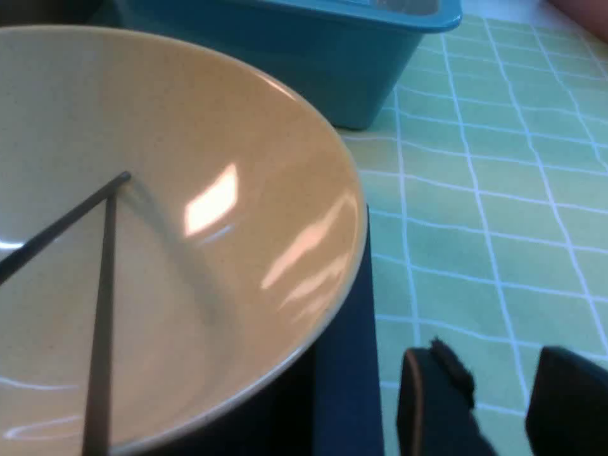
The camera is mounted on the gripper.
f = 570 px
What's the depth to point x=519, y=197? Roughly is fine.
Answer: 36 cm
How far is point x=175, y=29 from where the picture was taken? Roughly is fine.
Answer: 35 cm
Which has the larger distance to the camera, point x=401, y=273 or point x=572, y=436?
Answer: point x=401, y=273
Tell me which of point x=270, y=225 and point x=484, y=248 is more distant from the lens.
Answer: point x=484, y=248
